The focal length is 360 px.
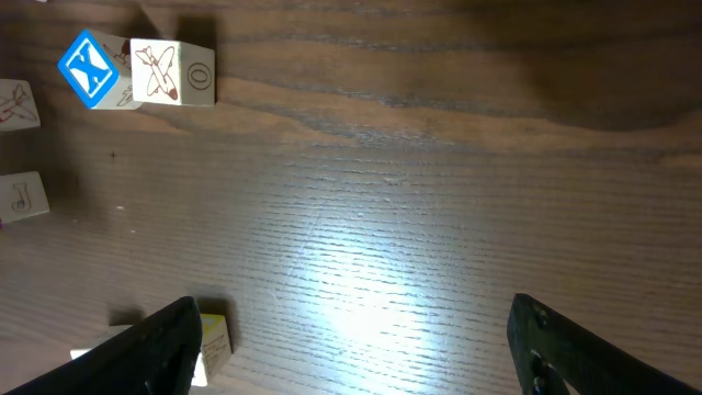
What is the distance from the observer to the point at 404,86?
17.5cm

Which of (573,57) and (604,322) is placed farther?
(604,322)

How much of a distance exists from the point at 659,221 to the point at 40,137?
36.5 centimetres

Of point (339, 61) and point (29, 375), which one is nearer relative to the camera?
point (339, 61)

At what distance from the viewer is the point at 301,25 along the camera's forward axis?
18.1 cm

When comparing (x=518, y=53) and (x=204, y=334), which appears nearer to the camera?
(x=518, y=53)

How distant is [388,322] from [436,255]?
0.050 metres

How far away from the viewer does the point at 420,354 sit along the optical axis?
0.206 m

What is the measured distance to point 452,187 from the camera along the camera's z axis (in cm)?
18.0

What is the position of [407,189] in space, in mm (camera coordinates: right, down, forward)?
(31, -4, 186)

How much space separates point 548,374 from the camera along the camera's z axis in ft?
0.268

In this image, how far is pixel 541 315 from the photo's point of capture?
0.264 ft

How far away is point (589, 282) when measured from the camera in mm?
173

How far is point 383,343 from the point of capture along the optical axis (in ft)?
0.689

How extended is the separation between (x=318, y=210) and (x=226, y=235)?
64mm

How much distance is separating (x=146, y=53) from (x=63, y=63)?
2.12 inches

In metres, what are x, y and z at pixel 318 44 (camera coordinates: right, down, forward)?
(-0.015, -0.077, 0.181)
